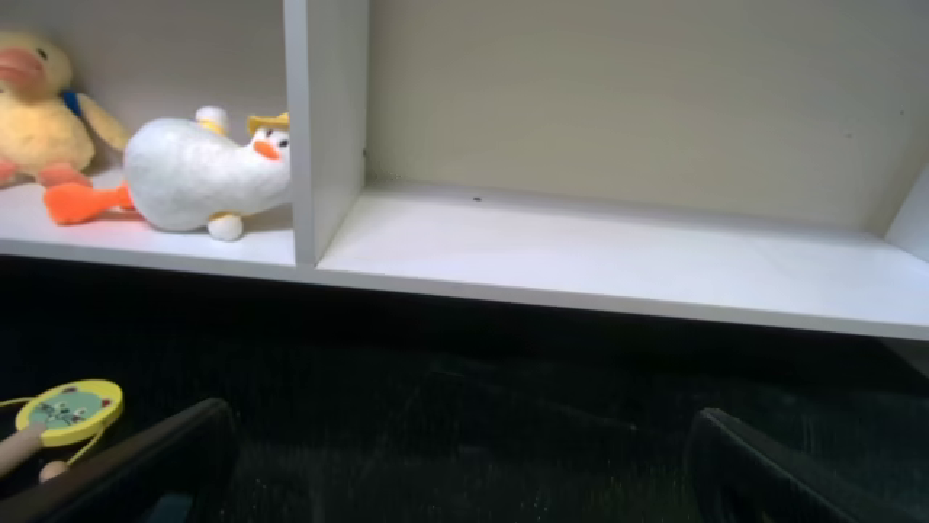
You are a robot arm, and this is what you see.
Q: What's the approach-axis offset to the yellow rattle drum at pixel x=58, y=410 from the fingertips?
A) 12.8 cm
B) 7.6 cm
C) 21.5 cm
D) 36.0 cm
A: A
Q: How far laterally do the gripper fingers have to travel to be aligned with the white plush duck at pixel x=203, y=172?
A) right: 16.6 cm
B) left: 16.6 cm
A: B
Q: Camera distance of the white plush duck at pixel x=203, y=172?
A) 48.5 cm
B) 29.7 cm
A: B
Q: What's the left-right separation from the fingertips to the yellow rattle drum at pixel x=58, y=410?
A) left: 23.8 cm
B) right: 23.8 cm
A: A
